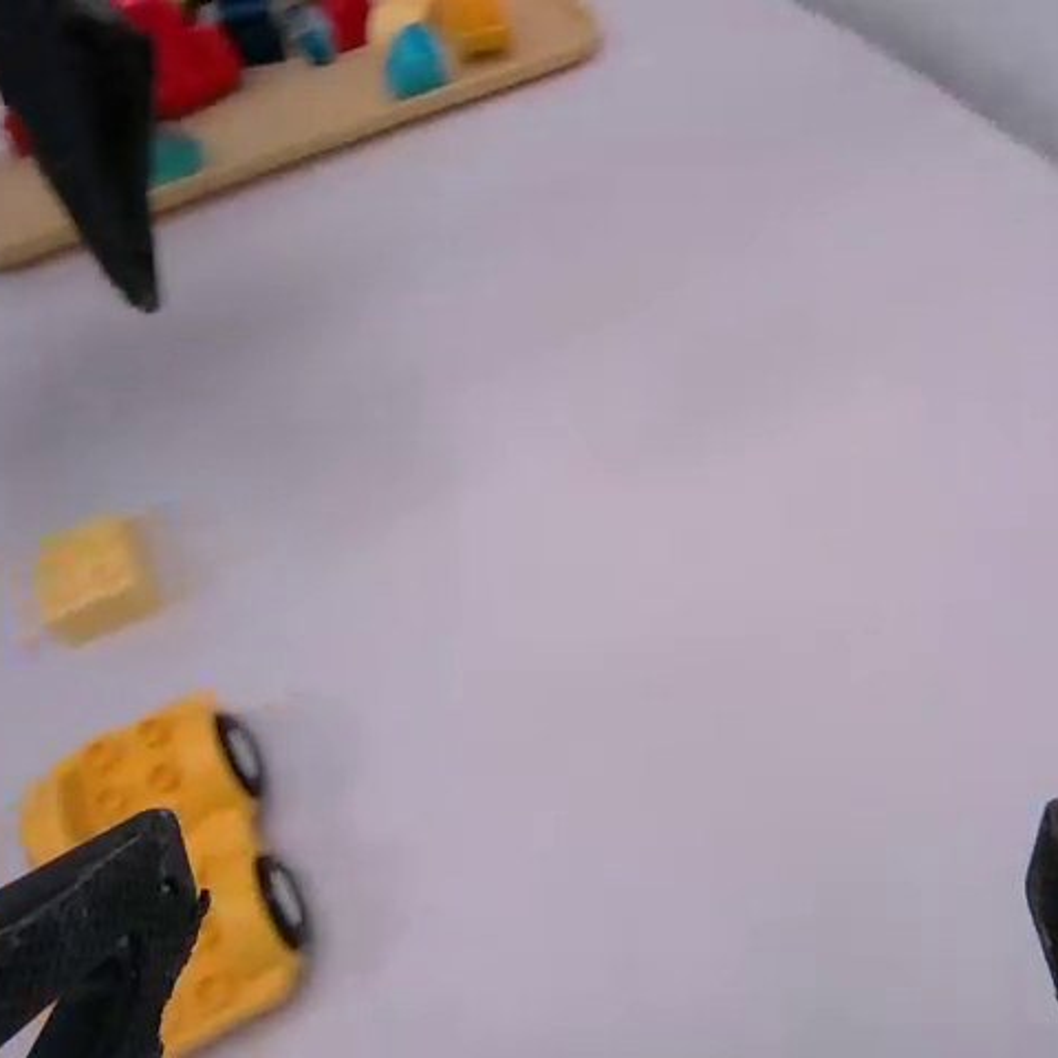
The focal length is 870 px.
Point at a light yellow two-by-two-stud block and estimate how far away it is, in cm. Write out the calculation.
Pixel: (98, 585)
Edge pixels: (71, 530), (113, 629)
Span in pixels = sqrt((113 - 71)^2 + (629 - 530)^2) = 108 px
Real span ≈ 4.0 cm
Distance = focal length * real span / span in pixels = 870 * 4.0 / 108 = 32.2 cm
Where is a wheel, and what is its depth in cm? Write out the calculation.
Pixel: (283, 898)
Edge pixels: (266, 853), (301, 946)
Span in pixels = sqrt((301 - 266)^2 + (946 - 853)^2) = 99 px
Real span ≈ 2.7 cm
Distance = focal length * real span / span in pixels = 870 * 2.7 / 99 = 23.7 cm
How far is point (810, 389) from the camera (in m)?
0.357
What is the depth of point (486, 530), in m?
0.325
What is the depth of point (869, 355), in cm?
36.6
